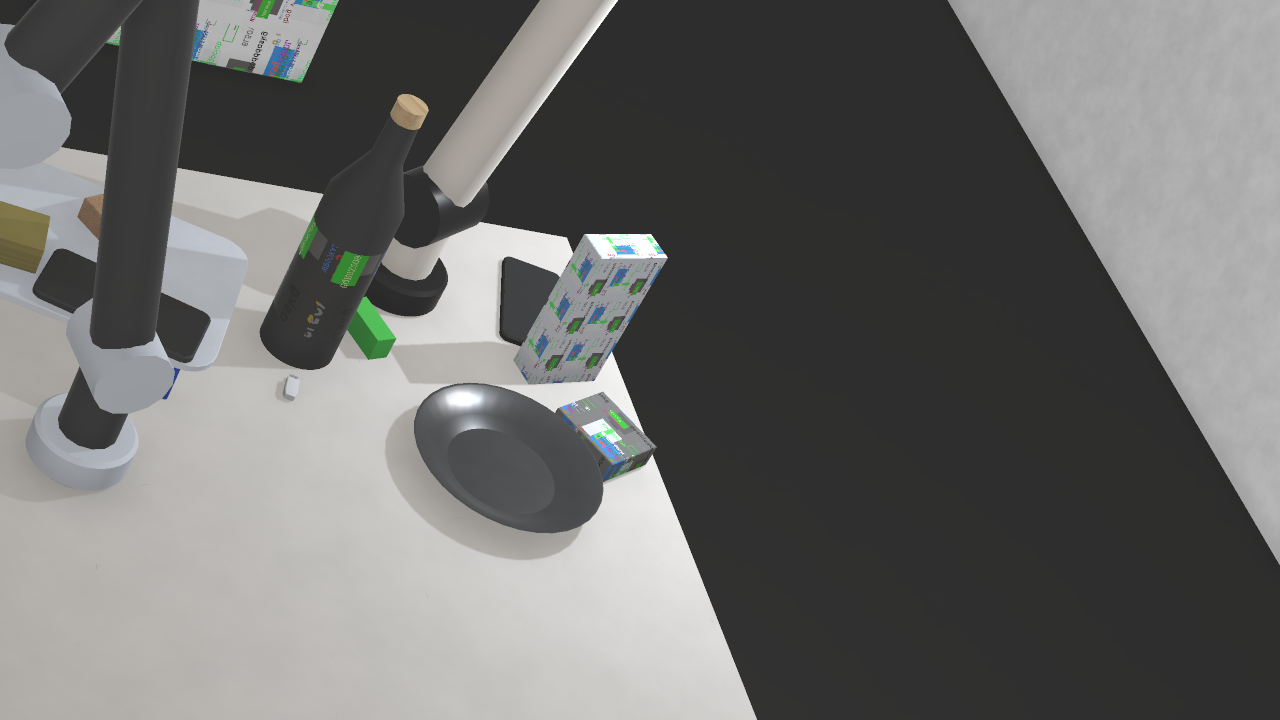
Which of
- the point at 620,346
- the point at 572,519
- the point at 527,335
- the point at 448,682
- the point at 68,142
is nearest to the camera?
the point at 448,682

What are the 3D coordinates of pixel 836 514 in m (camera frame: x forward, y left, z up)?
(3.989, -0.339, -0.266)

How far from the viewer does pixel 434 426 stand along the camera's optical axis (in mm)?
2234

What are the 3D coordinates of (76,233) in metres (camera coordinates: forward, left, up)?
(2.131, 0.519, 0.117)

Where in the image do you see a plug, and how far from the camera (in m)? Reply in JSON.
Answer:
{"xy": [291, 387], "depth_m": 2.190}

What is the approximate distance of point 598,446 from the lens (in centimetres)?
230.2

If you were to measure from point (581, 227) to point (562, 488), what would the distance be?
2.065m

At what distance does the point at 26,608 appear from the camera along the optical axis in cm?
185.8

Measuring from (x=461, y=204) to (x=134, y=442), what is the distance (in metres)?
0.456

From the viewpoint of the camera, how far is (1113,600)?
417.4 centimetres

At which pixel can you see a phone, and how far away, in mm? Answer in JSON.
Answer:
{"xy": [522, 297], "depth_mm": 2466}

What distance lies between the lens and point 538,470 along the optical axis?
227.1cm

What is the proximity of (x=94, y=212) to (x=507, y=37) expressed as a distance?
2.620 metres

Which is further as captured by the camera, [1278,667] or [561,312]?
[1278,667]

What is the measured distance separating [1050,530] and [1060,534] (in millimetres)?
21

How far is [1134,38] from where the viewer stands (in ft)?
16.904

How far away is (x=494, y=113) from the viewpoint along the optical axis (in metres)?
2.218

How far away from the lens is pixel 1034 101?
213.98 inches

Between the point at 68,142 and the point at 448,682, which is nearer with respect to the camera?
the point at 448,682
